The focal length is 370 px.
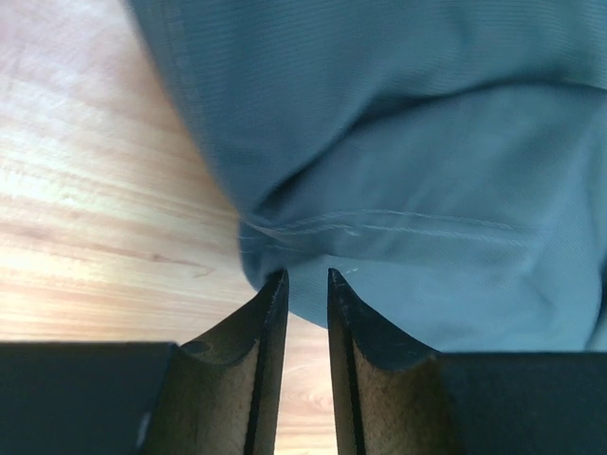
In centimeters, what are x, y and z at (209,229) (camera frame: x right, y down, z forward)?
(-3.6, 0.0, 13.4)

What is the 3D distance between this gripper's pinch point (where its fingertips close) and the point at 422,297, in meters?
0.071

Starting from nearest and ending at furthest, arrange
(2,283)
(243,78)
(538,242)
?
(243,78) < (2,283) < (538,242)

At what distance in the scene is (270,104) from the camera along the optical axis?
0.354ft

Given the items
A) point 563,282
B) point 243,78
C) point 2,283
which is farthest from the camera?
point 563,282

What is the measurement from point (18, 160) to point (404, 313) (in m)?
0.171

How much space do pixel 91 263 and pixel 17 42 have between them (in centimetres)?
7.0

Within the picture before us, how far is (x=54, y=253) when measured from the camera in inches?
4.80

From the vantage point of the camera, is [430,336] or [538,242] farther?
[430,336]

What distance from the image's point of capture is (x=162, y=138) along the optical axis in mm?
110

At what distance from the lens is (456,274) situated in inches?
7.01

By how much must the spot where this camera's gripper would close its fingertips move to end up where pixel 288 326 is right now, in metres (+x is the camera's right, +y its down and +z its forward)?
(-0.009, 0.027, 0.032)

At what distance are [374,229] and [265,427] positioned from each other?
0.275 ft

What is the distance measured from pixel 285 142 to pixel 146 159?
42 millimetres

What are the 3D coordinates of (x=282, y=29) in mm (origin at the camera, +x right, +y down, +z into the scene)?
(-7, -53, 97)

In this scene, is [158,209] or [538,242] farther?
[538,242]

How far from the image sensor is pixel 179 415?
35 millimetres

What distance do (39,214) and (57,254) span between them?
16 mm

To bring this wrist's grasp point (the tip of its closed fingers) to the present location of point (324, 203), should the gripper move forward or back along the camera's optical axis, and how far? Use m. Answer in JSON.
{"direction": "back", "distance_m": 0.019}

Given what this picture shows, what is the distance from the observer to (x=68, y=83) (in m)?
0.094

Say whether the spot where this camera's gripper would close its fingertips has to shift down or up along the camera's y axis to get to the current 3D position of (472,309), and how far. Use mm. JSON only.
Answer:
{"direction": "down", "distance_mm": 23}

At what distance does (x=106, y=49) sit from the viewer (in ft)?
0.303

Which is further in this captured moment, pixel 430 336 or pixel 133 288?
pixel 430 336

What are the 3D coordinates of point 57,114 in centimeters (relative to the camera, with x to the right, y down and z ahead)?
(-6.8, -3.1, 9.8)

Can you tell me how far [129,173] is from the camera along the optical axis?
0.371ft

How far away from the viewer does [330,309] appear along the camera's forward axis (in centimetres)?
12.3

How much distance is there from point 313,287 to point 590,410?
0.430 ft
